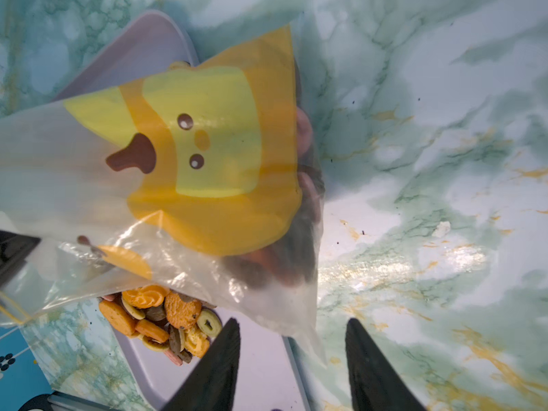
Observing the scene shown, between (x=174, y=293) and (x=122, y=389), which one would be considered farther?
(x=122, y=389)

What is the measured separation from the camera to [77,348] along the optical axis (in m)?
0.41

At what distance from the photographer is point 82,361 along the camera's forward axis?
41.3 cm

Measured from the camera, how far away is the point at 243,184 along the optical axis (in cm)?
10.9

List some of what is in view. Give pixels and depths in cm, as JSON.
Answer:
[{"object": "bag", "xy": [211, 160], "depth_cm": 10.8}]

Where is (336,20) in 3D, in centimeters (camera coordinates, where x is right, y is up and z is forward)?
(3.5, 9.7, 12.5)

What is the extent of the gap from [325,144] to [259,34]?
0.08 m

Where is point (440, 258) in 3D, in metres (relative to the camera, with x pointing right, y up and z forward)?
(0.100, -0.029, 0.133)

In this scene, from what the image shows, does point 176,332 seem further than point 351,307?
Yes

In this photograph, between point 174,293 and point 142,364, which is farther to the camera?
point 142,364

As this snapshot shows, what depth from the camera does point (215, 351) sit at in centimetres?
8.0

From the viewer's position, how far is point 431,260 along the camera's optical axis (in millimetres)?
135

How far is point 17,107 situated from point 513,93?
0.46 meters

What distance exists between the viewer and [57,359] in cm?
46.4

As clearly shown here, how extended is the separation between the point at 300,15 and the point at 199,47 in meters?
0.07

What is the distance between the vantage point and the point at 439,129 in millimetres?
117

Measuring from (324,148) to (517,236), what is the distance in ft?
0.37

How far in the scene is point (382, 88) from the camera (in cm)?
12.4
